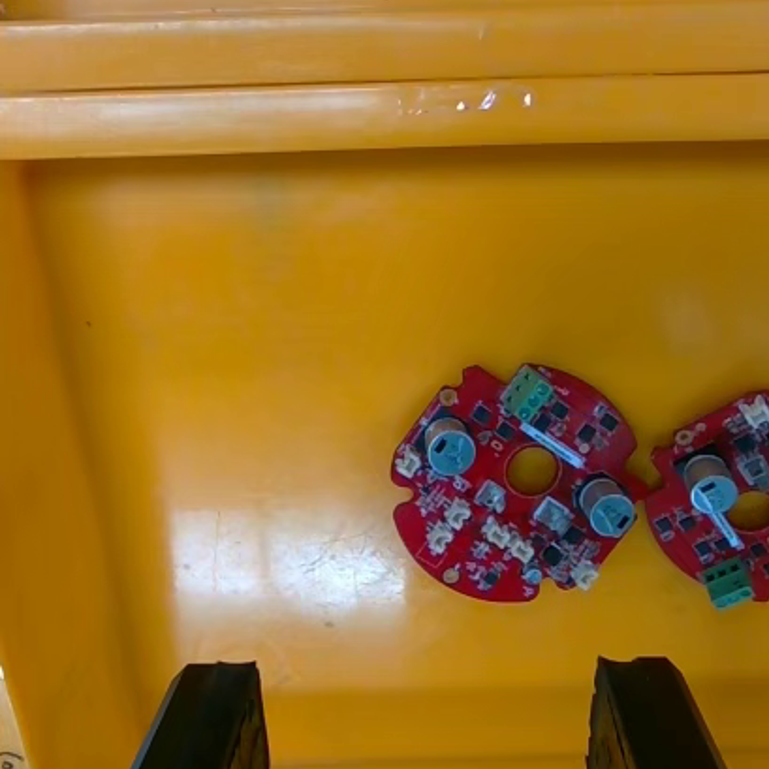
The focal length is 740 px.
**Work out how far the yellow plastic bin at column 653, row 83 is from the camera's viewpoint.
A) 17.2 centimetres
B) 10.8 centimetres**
A) 17.2 centimetres

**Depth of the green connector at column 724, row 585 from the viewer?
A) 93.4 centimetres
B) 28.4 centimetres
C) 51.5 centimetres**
B) 28.4 centimetres

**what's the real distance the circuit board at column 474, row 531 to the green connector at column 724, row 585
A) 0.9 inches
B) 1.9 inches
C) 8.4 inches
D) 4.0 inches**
D) 4.0 inches

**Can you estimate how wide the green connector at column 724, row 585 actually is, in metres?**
0.016 metres

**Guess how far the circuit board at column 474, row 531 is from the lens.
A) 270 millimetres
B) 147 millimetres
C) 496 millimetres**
A) 270 millimetres

